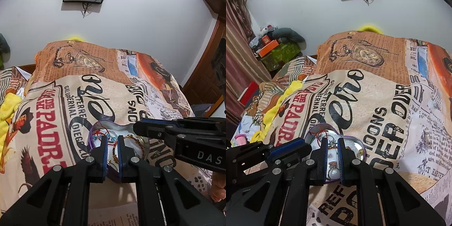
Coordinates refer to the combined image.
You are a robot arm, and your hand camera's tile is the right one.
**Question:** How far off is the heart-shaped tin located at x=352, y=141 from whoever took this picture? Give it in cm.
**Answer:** 16.6 centimetres.

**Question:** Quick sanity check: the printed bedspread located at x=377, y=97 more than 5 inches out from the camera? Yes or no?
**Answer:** Yes.

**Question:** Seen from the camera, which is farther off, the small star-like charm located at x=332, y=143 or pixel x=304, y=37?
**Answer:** Pixel x=304, y=37.

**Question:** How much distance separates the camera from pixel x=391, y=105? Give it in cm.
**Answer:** 18.5 centimetres.

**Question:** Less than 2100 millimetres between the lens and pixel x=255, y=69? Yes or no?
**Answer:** Yes.

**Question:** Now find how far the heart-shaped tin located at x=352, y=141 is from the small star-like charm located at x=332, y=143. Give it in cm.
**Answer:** 3.2 centimetres.

